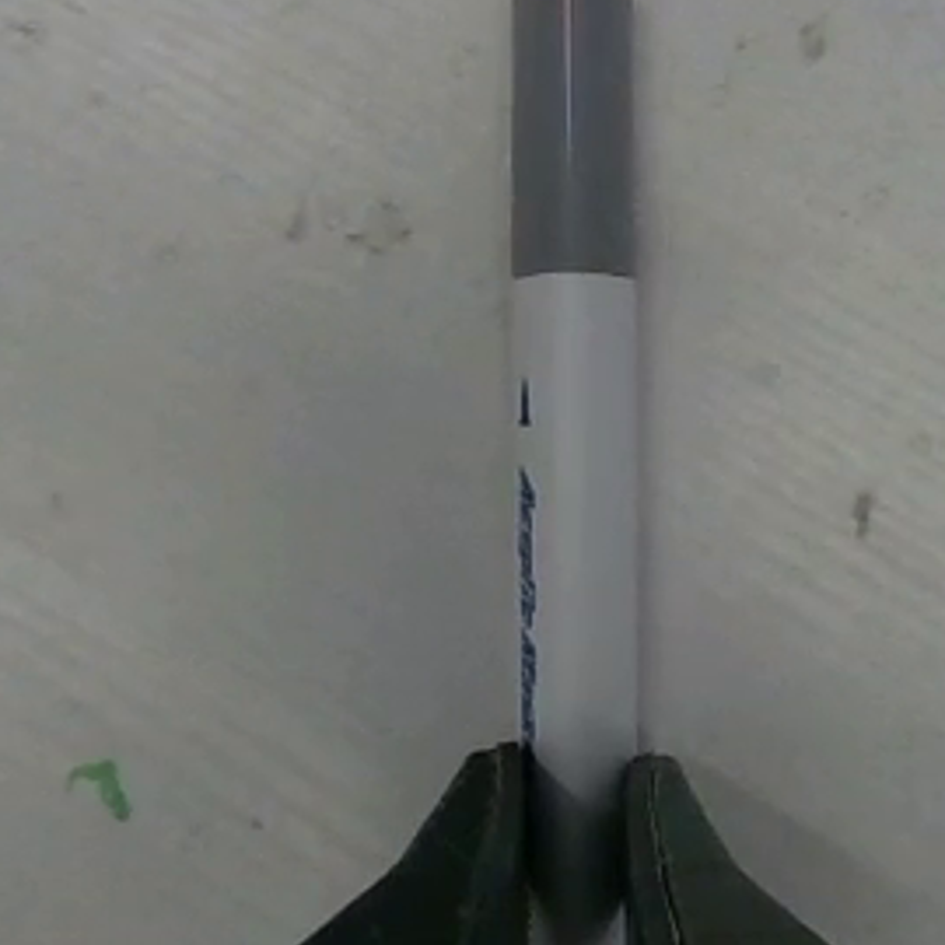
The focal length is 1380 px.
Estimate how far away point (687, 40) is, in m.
0.143
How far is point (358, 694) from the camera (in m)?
0.152
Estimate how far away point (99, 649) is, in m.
0.152
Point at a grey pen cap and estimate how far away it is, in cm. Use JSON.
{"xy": [568, 8], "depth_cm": 13.6}
